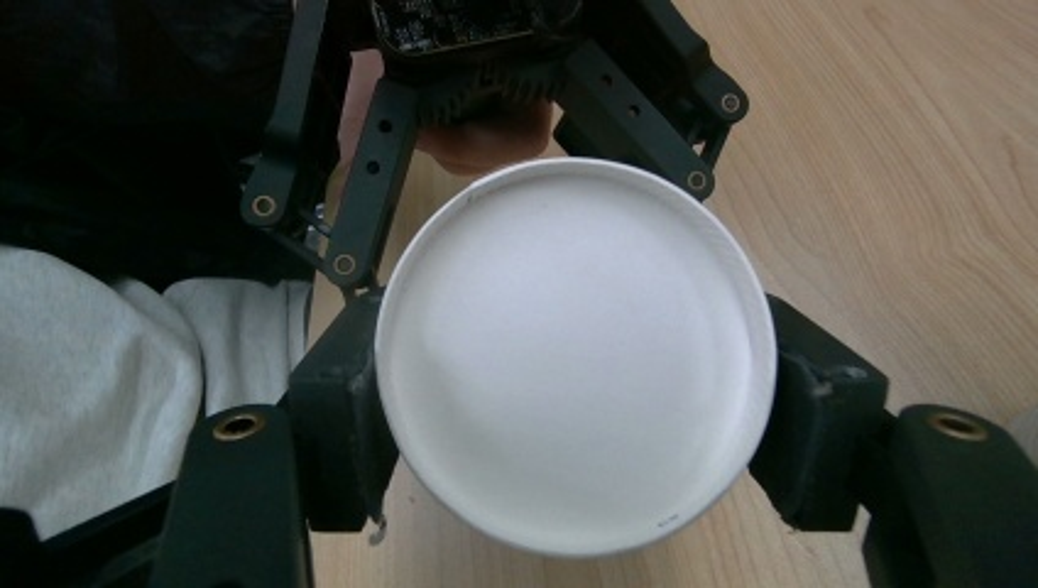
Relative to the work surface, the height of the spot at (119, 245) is 35 millimeters.
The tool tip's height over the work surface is 117 millimeters.
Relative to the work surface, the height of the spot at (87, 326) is 48 millimeters.
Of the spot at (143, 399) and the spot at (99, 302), the spot at (143, 399) is lower.
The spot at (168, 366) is 18 millimeters above the work surface.
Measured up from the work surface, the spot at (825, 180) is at 0 millimeters.
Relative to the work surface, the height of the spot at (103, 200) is 55 millimeters.
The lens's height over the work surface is 213 millimeters.
